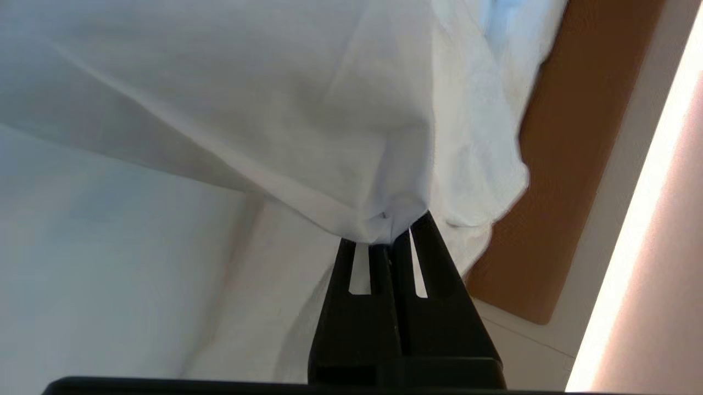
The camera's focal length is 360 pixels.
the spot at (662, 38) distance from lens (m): 1.166
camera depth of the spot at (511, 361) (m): 1.201
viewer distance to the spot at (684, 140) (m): 1.173
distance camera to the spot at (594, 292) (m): 1.174
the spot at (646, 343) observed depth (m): 1.123
